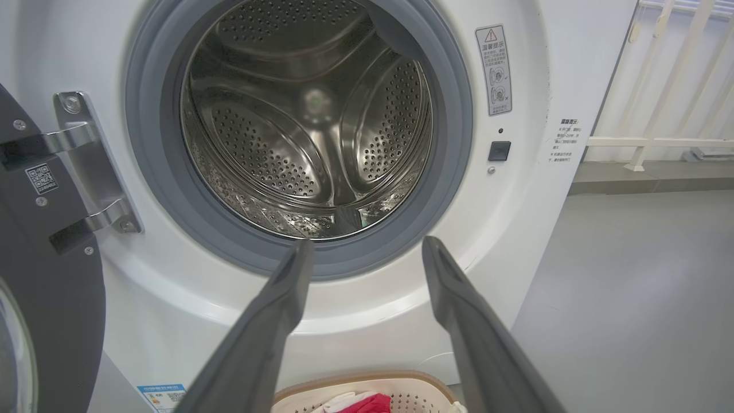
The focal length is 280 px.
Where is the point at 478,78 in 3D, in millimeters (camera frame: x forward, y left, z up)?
(272, -108, 141)

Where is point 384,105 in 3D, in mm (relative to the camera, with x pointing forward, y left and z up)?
(616, -34, 256)

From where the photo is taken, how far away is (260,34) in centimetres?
51.7

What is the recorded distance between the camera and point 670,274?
0.843 metres

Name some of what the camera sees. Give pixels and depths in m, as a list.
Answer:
- drum [309, 115]: 0.617 m

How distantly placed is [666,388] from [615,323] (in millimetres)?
174

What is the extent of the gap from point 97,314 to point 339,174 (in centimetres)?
51.6

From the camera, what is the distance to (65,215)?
0.723 ft

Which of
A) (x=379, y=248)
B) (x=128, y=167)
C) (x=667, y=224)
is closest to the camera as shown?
(x=128, y=167)

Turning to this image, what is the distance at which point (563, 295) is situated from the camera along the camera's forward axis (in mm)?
779

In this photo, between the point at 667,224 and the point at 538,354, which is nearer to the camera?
the point at 538,354

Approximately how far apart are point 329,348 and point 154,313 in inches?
9.23

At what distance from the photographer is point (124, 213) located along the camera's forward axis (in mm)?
280

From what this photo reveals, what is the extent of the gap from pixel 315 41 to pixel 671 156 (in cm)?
195.6

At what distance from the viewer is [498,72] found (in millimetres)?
271

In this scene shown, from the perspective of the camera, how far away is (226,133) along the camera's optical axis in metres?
0.623

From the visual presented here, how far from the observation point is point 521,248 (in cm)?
36.9

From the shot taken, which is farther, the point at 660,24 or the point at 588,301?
the point at 660,24
